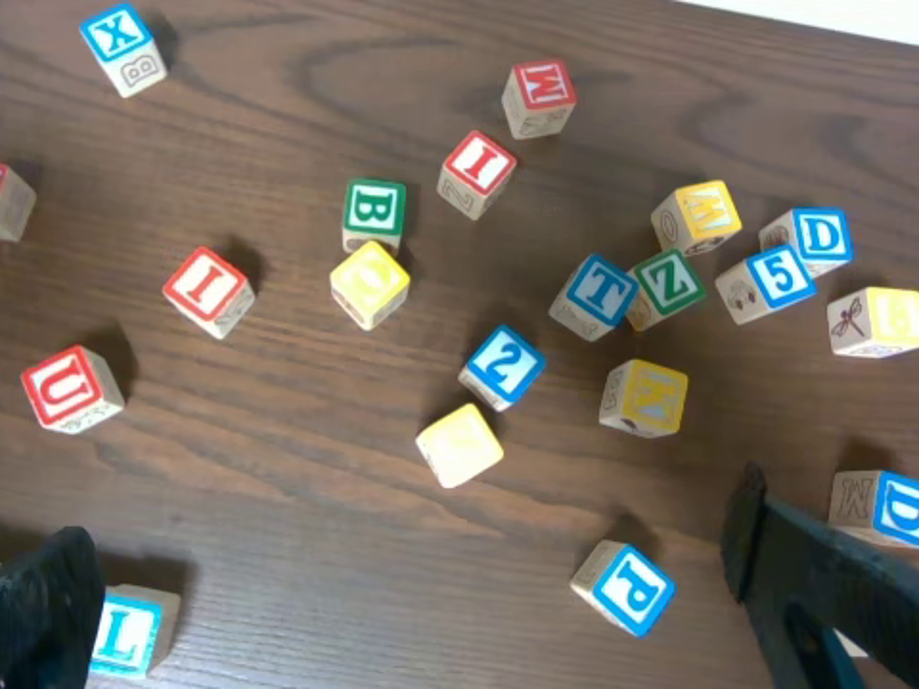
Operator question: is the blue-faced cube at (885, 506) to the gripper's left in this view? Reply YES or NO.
NO

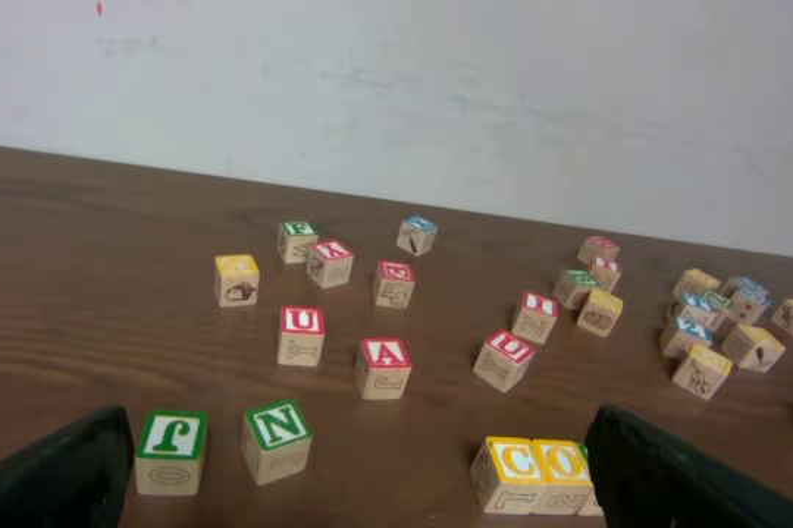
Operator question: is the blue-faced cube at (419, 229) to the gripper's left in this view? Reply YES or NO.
NO

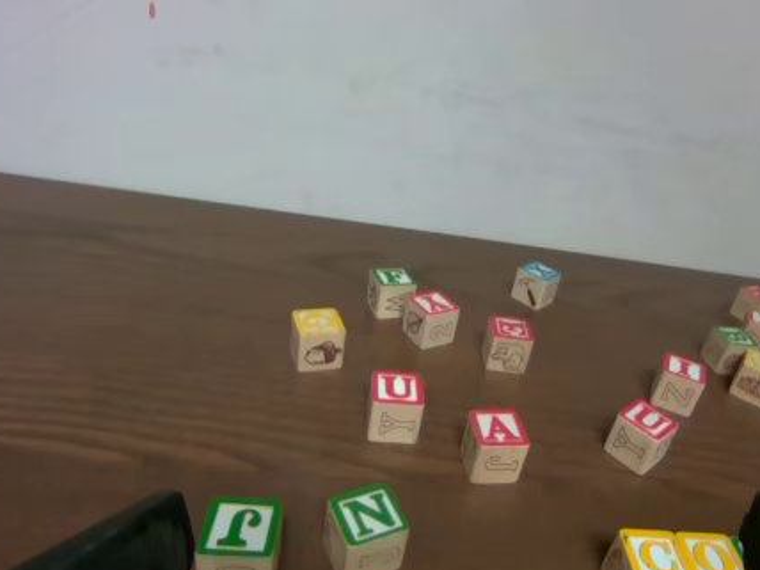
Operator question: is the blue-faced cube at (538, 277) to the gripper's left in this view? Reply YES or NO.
NO

